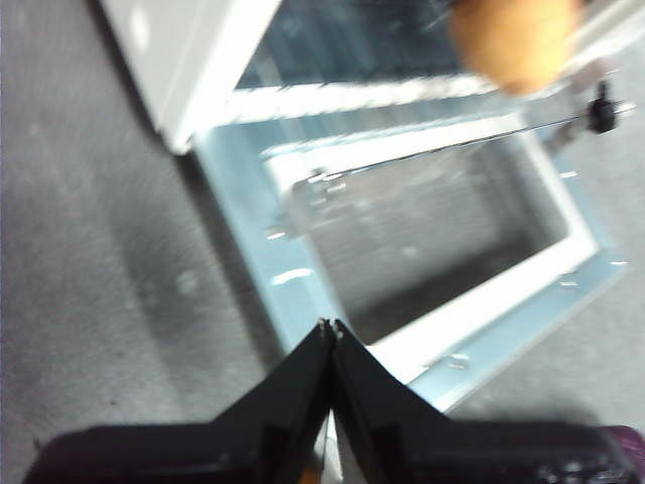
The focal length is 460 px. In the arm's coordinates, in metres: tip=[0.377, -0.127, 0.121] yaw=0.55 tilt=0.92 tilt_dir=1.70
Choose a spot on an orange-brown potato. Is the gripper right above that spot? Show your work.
Orange-brown potato: pixel (514, 39)
Where the gripper would land: (220, 401)
Offset right in the image ≈ 0.104 m
Offset up in the image ≈ 0.170 m
Image right, in the arm's axes = (cos(yaw), sin(yaw)) = (cos(0.55), sin(0.55)) = (0.853, 0.523)
Image up, in the arm's axes = (-sin(yaw), cos(yaw)) = (-0.523, 0.853)
Move = offset right · image right + offset up · image up = 0.104 · (0.853, 0.523) + 0.170 · (-0.523, 0.853) = (0.000, 0.199) m
Target = tip + move = (0.377, -0.127) + (0.000, 0.199) = (0.377, 0.072) m
Length of the move = √(0.000² + 0.199²) = 0.199 m
Lined up (within 0.02 m)? 0.199 ≥ 0.02, so no
